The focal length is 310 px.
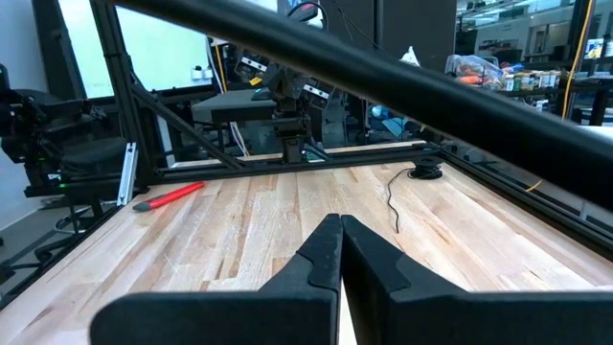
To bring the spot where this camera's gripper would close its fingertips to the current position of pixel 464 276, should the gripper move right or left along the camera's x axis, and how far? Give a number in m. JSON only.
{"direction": "right", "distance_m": 0.167}

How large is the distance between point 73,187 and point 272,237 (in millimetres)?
584

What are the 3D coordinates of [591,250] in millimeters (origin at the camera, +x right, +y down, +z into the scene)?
(351, 97, 385)

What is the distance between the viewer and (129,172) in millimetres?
683

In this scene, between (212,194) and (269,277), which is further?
(212,194)

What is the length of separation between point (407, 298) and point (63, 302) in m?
0.466

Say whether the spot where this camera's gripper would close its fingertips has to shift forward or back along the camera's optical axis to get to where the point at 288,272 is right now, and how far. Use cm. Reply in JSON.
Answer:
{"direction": "back", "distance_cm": 4.4}

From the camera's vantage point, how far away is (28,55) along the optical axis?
2414 mm

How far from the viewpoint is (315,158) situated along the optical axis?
0.796 metres

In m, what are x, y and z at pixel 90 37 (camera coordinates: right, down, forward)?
(-1.668, -1.016, 2.294)

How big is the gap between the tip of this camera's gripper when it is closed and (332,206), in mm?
457

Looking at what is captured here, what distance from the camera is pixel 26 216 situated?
253.5cm

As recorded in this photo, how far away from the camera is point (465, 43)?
3.655 metres

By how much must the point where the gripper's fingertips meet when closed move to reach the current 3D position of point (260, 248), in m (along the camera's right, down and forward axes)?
(-0.087, 0.092, 0.341)

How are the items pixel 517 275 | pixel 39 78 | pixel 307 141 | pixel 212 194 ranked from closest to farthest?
pixel 517 275 → pixel 212 194 → pixel 307 141 → pixel 39 78

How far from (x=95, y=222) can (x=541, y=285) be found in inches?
27.42

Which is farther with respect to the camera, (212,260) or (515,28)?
(515,28)

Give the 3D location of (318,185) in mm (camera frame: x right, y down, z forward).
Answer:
(13, 26, 664)

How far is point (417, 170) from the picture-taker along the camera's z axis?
0.673 m

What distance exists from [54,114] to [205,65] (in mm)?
2694

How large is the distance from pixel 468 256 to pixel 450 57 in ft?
8.207

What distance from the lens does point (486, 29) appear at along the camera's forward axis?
3585 millimetres

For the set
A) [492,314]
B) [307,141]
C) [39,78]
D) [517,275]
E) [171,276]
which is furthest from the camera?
[39,78]

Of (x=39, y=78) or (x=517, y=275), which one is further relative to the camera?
(x=39, y=78)

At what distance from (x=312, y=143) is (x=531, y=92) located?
6.677ft

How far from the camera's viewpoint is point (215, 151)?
2.410ft

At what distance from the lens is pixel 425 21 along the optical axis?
3.192 meters
